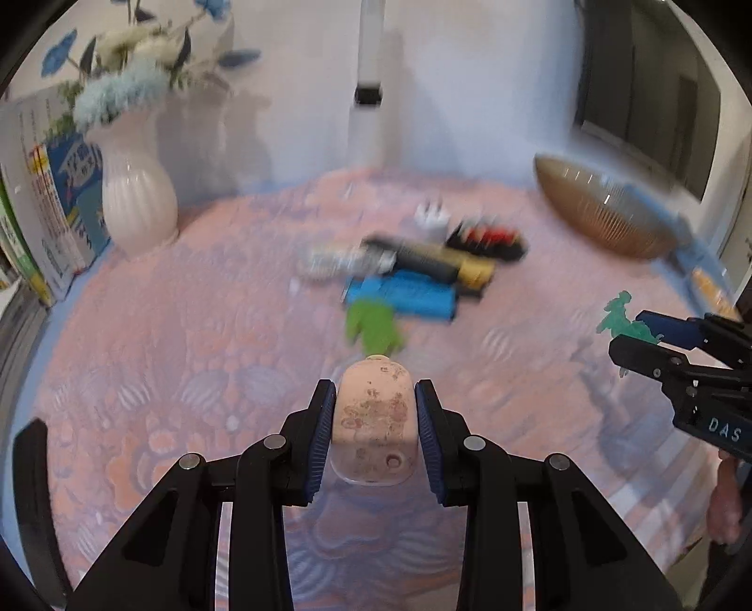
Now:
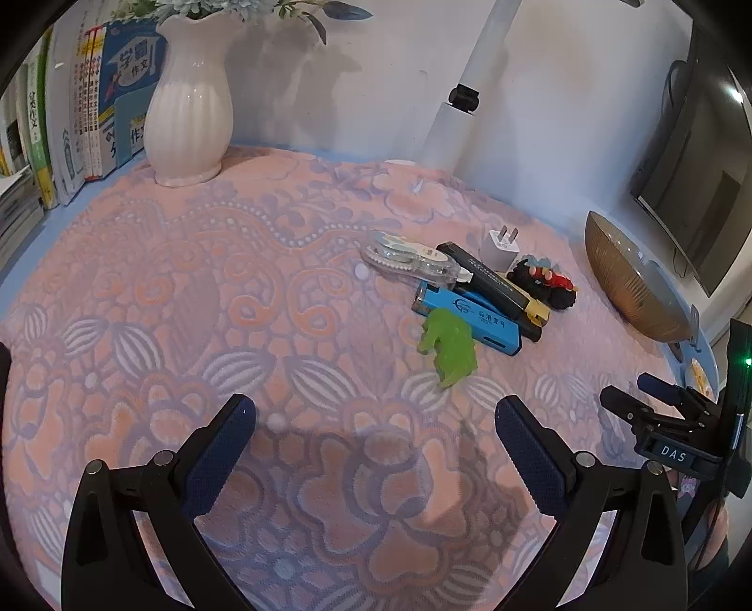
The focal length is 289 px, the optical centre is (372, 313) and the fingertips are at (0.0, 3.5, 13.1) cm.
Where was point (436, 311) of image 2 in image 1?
[357, 303]
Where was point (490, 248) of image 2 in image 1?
[422, 226]
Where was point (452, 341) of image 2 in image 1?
[372, 325]
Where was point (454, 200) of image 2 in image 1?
[385, 192]
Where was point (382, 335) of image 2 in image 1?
[314, 334]
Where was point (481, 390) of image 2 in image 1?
[413, 363]
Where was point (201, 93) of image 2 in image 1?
[137, 179]
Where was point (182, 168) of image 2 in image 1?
[144, 244]
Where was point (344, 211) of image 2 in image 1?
[281, 238]
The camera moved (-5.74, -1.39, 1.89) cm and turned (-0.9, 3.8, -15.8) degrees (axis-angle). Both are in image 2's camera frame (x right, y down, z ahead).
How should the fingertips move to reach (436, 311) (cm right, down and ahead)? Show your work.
In image 1: (357, 303)
Lens distortion: small
Without the rotation = (357, 303) rotated by (0.9, -3.8, 15.8) degrees = (342, 292)
Disparity in x = 342 − 436 = -94 px
Pixels from centre = 342 − 372 = -30 px
Depth = (focal length × move right − pixels from centre × move ahead) ÷ disparity = (289 × (-5.74) − (-30) × 1.89) ÷ (-94) = (-1658.86 − (-56.7)) ÷ (-94) = -1602.16 ÷ (-94) = 17.0 cm
Right of the camera = (x − centre x) × depth ÷ focal length = (436 − 372) × 17.0 ÷ 289 = 3.8 cm
Down from the camera = (y − centre y) × depth ÷ focal length = (311 − 313) × 17.0 ÷ 289 = -0.1 cm
From the fingertips = (right, down, depth) − fingertips = (3.8, -0.1, 17.0) − (0.0, 3.5, 13.1) = (3.8, -3.6, 3.9) cm
If I closed now, would that point be between the fingertips? no
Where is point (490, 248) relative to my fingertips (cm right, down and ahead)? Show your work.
In image 1: (422, 226)
Lens distortion: too large to triangulate
Estimated depth ≈ 23.8 cm
Right of the camera ≈ 10.6 cm
Down from the camera ≈ -5.8 cm
From the fingertips = (right, down, depth) − fingertips = (10.6, -5.8, 23.8) − (0.0, 3.5, 13.1) = (10.6, -9.3, 10.7) cm
If I closed now, would that point be between the fingertips? no
